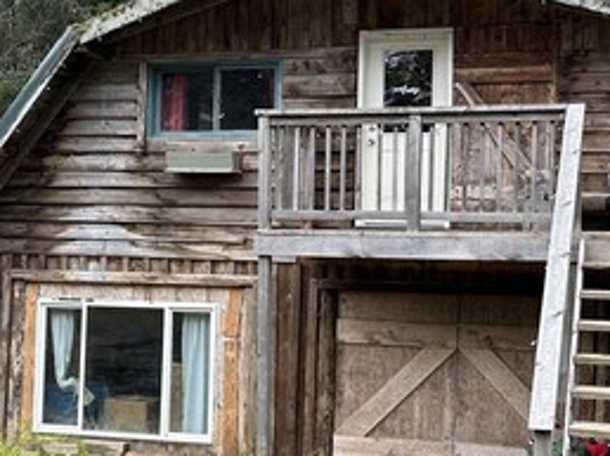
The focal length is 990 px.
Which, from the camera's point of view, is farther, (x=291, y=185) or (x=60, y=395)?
(x=60, y=395)

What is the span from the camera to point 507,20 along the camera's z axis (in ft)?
28.9

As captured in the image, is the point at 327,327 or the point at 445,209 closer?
the point at 445,209

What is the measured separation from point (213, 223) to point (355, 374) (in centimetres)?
197

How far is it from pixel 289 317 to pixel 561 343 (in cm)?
389

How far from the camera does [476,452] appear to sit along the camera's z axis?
28.7 feet

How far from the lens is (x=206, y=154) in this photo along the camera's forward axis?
30.6 feet

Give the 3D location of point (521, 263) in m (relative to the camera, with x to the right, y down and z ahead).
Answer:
(1.75, 0.29, 7.96)

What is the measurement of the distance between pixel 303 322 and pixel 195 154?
188 cm

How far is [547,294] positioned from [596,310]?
2.78m

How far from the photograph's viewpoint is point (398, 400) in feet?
29.6

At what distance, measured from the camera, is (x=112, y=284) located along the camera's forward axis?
9838 millimetres

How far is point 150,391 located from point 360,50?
3860 millimetres

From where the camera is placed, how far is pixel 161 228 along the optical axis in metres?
9.65

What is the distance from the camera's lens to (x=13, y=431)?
10.1 m

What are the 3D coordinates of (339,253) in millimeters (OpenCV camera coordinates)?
(273, 205, 7809)

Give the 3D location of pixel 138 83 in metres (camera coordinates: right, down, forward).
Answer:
(-1.64, -1.43, 9.80)

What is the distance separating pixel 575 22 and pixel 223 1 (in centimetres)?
335

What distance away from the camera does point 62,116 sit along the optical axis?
10006mm

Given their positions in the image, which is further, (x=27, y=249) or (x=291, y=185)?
(x=27, y=249)

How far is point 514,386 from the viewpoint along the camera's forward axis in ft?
28.5
